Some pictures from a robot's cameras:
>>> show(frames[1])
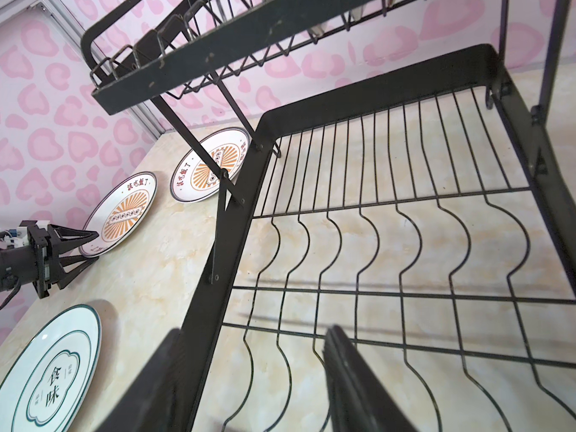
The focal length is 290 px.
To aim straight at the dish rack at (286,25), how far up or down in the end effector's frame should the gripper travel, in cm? Up: 8.9 cm.
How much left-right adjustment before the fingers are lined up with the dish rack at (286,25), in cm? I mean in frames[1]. Right: 1.8 cm.
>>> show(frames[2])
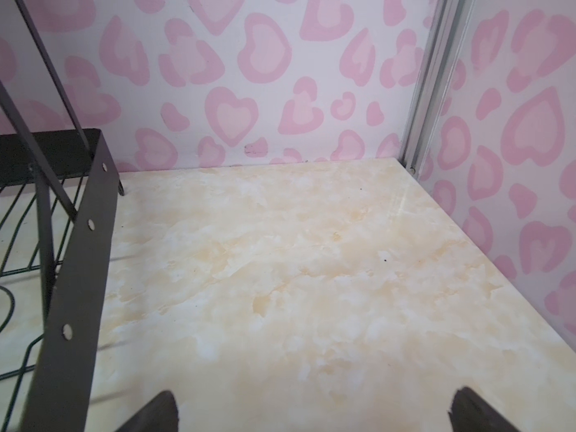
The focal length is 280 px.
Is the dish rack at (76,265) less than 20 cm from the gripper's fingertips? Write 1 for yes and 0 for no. 1
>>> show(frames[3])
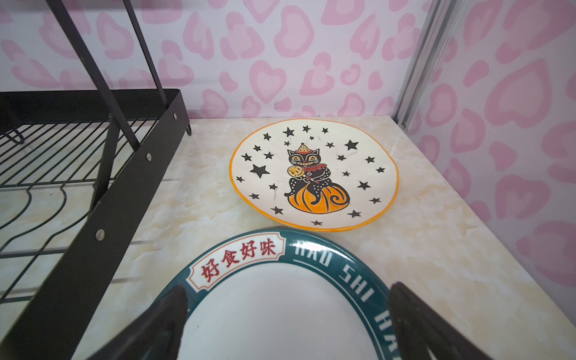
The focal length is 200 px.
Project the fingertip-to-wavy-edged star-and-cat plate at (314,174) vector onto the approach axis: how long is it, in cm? Around 19.2 cm.
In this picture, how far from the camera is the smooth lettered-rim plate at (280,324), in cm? Around 15.8 cm.
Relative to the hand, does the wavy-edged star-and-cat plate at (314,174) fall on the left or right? Right.
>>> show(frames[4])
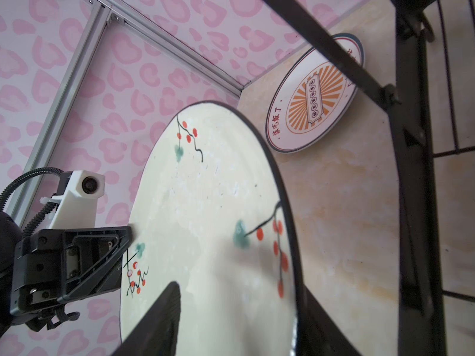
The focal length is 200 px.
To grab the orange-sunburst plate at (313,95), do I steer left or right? Right.
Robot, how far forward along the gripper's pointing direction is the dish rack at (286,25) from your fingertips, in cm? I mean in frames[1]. Around 8.6 cm.
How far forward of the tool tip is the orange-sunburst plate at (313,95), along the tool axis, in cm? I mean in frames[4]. Around 27.5 cm.
